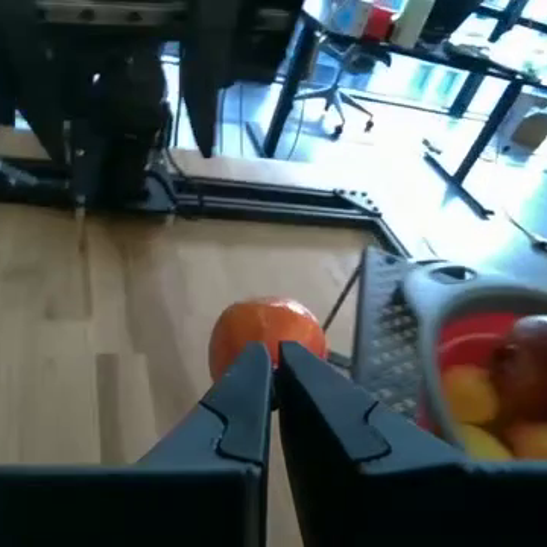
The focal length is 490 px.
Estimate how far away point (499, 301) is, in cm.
27.0
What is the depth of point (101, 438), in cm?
37.5
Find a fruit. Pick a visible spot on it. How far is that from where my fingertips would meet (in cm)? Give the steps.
Where the fingertips would meet: at (280, 356), depth ≈ 10.9 cm
Fruit: at (271, 321), depth ≈ 12.0 cm
Forward = object depth - fingertip depth = 12.0 - 10.9 = 1.1 cm
Right of the fingertips ≈ -0.1 cm
Down from the fingertips ≈ -0.7 cm
Straight-line distance = √(forward² + right² + down²) = √(1.1² + (-0.1)² + (-0.7)²) = 1.3 cm
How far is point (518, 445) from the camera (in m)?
0.230
